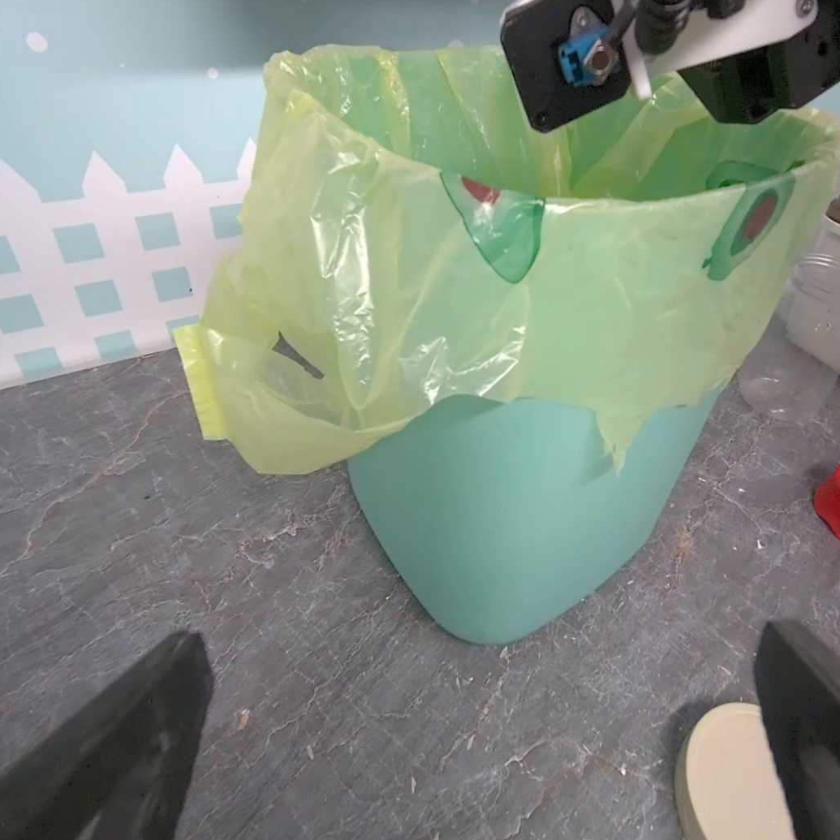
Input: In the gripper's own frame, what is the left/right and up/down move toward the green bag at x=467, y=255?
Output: Left: 3 millimetres / up: 44 millimetres
